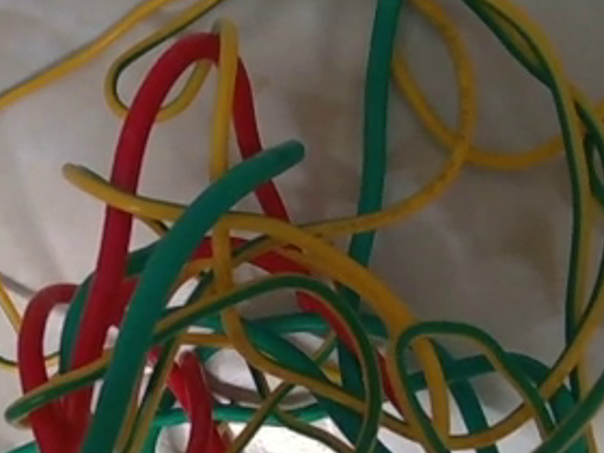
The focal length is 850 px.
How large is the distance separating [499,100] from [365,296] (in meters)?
0.031

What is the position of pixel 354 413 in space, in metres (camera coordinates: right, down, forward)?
(0.008, 0.027, 0.125)

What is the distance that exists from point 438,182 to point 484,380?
29mm

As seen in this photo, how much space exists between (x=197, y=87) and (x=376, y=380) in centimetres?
5.1

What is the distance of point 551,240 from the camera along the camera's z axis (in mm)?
120

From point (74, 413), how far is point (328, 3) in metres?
0.066

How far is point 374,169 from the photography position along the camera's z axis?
0.400ft

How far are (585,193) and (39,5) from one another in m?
0.085

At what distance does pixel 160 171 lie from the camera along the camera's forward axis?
134 millimetres

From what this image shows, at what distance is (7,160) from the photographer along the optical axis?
0.464ft

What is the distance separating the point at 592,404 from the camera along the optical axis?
0.107m

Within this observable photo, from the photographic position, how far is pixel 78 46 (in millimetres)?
134

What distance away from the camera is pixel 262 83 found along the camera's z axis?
12.7 cm

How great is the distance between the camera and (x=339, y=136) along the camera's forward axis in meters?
0.125

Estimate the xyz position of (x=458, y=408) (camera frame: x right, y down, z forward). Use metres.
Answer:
(0.022, 0.026, 0.125)

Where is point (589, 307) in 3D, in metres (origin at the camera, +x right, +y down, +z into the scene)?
(0.036, 0.011, 0.117)

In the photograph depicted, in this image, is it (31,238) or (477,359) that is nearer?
(477,359)

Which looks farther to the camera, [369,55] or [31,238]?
[31,238]

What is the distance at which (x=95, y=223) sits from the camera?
139 mm
